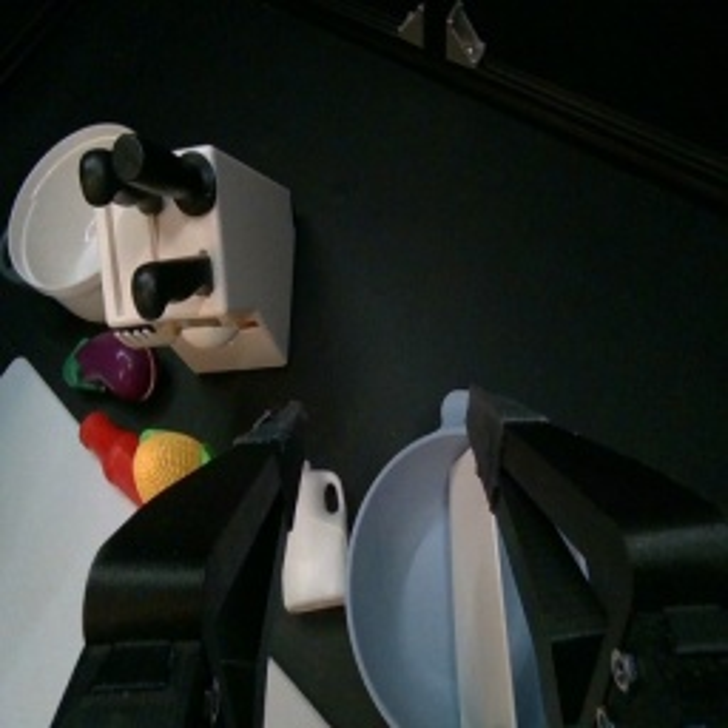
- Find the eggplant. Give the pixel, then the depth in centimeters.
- column 118, row 362, 36.6 cm
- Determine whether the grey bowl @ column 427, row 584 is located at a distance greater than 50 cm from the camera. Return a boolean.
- false
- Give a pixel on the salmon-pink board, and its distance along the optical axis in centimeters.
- I'd need a view that shows the salmon-pink board, and this one doesn't.
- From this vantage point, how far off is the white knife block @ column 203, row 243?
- 25.9 cm
